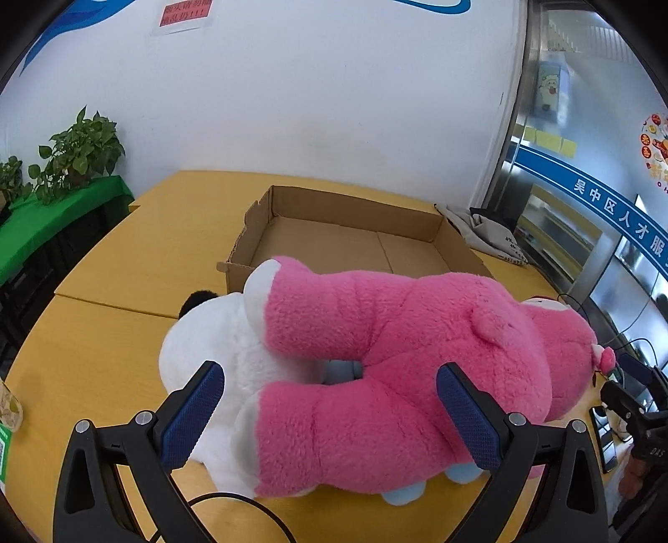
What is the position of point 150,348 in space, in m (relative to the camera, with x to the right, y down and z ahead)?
(-0.231, 0.078, 0.264)

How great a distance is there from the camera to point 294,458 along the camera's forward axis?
11.3 centimetres

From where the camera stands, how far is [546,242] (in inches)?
29.38

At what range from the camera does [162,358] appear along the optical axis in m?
0.176

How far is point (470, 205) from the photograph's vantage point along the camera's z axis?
3.500ft

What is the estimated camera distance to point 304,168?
93.9cm

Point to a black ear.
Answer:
(197, 301)

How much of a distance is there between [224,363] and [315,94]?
0.968m

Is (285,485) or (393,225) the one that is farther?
(393,225)

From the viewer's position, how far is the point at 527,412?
98 mm

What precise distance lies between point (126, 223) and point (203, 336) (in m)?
0.553

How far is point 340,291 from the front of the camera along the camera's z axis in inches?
6.41

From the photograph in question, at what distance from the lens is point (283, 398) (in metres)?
0.133

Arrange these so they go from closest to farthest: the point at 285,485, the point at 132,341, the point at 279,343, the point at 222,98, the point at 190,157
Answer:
the point at 285,485
the point at 279,343
the point at 132,341
the point at 222,98
the point at 190,157

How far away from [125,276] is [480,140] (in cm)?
131.9

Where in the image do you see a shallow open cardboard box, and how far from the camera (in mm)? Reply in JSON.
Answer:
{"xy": [355, 238], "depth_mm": 581}

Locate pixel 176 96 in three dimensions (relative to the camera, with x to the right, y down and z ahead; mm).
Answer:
(-612, -758, 665)

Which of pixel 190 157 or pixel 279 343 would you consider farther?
pixel 190 157

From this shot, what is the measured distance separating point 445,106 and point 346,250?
2.743 ft

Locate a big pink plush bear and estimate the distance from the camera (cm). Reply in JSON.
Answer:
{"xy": [418, 347], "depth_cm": 13.5}
